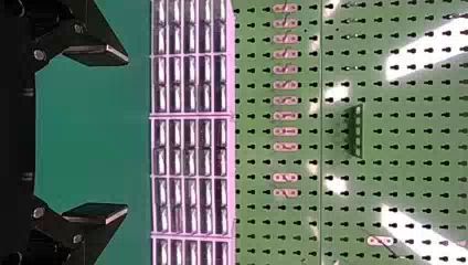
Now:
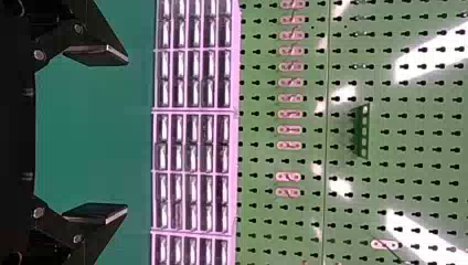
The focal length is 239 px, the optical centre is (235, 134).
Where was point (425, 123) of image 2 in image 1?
[416, 121]
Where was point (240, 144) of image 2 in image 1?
[237, 146]
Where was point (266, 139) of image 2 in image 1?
[262, 141]
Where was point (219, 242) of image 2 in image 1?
[219, 244]
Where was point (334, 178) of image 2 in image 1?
[330, 177]
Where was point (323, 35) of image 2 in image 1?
[316, 38]
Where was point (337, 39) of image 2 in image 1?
[329, 41]
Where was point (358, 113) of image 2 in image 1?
[351, 113]
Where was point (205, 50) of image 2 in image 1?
[201, 55]
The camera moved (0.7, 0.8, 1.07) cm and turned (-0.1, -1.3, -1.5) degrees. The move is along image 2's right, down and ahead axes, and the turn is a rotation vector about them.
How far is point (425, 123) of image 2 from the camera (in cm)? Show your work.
In image 1: (416, 121)
Lens distortion: small
With the camera's turn undone = (416, 121) rotated by (0.1, 1.3, 1.5) degrees = (425, 125)
Parallax in y = 125 - 123 = 2 px, too small to triangulate
Depth ≈ 70.6 cm
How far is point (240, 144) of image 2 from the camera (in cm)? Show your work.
In image 1: (237, 146)
Lens distortion: small
With the camera's turn undone = (237, 146) rotated by (0.1, 1.3, 1.5) degrees = (242, 146)
Parallax in x = 242 - 240 = 2 px, too small to triangulate
Depth ≈ 78.6 cm
